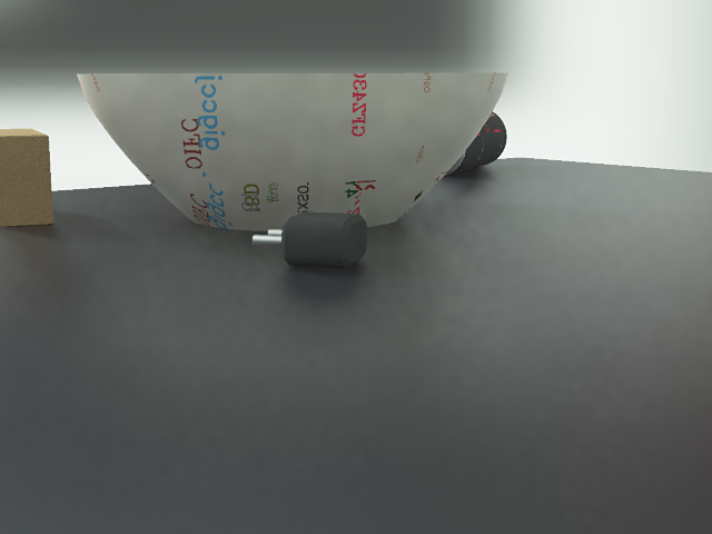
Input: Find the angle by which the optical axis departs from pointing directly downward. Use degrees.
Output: 80
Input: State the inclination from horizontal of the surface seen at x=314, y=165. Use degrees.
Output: 52
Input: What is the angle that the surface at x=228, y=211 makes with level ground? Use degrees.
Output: 45
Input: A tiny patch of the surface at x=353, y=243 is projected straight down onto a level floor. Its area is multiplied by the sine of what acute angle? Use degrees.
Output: 0
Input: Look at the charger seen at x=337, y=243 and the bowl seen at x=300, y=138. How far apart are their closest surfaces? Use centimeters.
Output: 4.8
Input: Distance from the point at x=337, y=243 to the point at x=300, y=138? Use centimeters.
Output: 8.5
